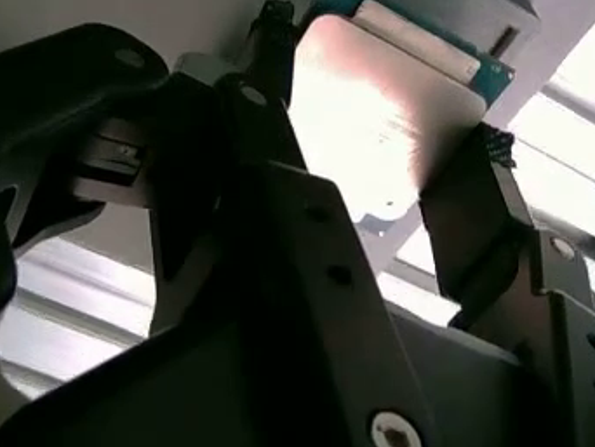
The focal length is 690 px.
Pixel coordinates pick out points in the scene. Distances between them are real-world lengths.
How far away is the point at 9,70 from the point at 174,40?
90mm

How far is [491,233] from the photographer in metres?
0.130

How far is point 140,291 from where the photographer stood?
0.247m

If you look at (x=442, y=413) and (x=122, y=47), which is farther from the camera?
(x=122, y=47)

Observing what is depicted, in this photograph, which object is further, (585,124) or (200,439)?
(585,124)

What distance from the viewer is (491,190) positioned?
5.27 inches

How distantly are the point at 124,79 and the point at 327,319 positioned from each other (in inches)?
2.05

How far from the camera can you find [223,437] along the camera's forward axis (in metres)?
0.067

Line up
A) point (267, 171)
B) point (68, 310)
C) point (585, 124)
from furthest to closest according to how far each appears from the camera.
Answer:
point (68, 310)
point (585, 124)
point (267, 171)

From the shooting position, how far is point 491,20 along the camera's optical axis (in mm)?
158

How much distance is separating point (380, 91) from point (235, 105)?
43 mm

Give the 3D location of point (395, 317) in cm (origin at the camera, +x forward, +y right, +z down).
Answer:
(8.7, 1.2, 1.1)

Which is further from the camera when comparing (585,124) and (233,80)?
(585,124)

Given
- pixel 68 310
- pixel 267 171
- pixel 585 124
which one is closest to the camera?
pixel 267 171

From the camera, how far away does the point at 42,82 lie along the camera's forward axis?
0.093 meters

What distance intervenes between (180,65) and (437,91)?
53 millimetres

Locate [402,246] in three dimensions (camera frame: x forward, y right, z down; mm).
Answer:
(218, 33, 7)

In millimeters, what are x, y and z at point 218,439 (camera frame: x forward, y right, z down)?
(67, -7, 20)

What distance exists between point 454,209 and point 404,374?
0.256 feet

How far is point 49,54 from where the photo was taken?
98 millimetres

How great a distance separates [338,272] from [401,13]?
0.071m

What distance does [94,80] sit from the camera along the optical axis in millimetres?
98

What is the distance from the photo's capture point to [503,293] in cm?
12.2
